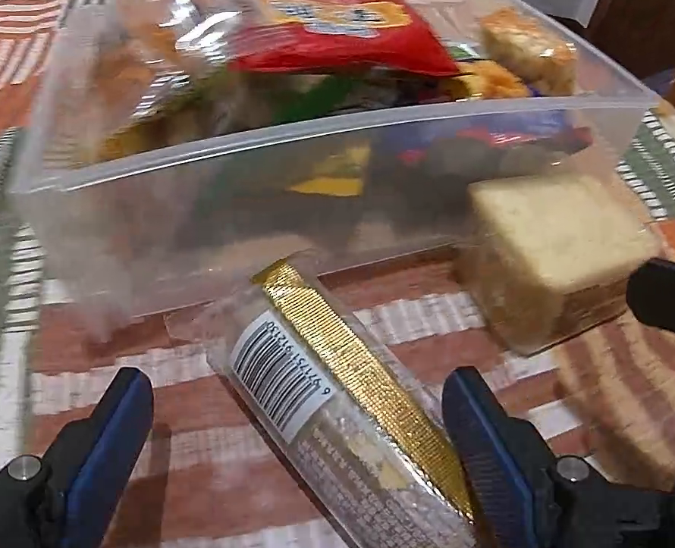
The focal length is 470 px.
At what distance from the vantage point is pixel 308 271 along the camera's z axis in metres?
0.138

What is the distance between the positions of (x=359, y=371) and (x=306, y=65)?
10.4 cm

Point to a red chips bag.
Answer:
(344,28)

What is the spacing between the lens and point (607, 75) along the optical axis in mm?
190

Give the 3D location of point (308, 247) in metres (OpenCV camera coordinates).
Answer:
(-0.010, -0.009, 0.162)

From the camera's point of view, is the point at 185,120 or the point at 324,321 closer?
the point at 324,321

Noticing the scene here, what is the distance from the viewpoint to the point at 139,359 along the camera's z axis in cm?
15.5

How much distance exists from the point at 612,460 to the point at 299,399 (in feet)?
0.380

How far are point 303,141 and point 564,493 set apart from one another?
104mm

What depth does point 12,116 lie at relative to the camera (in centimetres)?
22.0

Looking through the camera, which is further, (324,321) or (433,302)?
(433,302)

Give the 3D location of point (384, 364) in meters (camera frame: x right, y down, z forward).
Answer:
(0.012, 0.024, 0.120)

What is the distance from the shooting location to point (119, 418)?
3.49 inches

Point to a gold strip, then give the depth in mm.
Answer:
(377, 379), 116 mm

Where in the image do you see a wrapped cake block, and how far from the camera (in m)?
(557, 248), 0.150 m

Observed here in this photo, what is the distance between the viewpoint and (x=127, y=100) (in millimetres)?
131

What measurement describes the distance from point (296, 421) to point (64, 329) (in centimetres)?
11.1

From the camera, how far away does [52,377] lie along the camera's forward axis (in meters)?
0.150

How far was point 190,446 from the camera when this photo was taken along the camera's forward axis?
135 millimetres

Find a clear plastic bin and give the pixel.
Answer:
(337, 126)

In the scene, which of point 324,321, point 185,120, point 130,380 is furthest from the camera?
point 185,120
